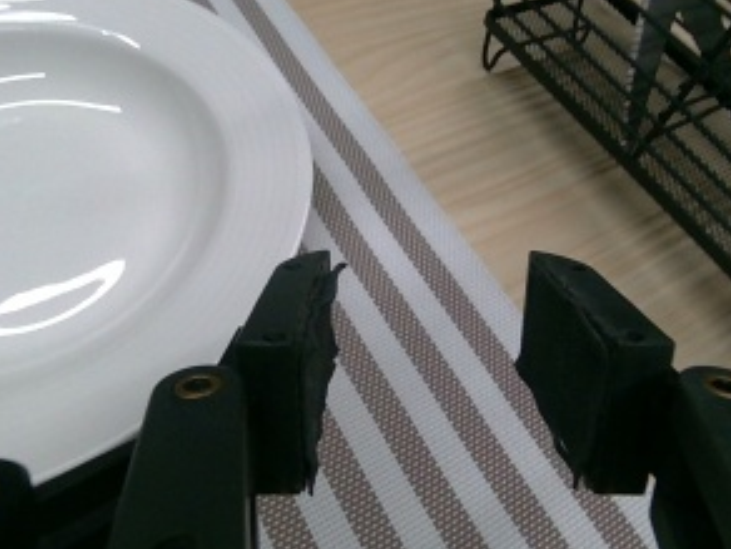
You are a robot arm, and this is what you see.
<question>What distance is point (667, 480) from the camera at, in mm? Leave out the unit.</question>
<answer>71</answer>
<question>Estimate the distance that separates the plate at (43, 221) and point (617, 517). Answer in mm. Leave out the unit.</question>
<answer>225</answer>
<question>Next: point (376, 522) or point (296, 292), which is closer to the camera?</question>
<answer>point (296, 292)</answer>
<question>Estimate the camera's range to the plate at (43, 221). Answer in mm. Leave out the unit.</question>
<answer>202</answer>
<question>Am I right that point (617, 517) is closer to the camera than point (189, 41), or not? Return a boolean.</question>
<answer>true</answer>
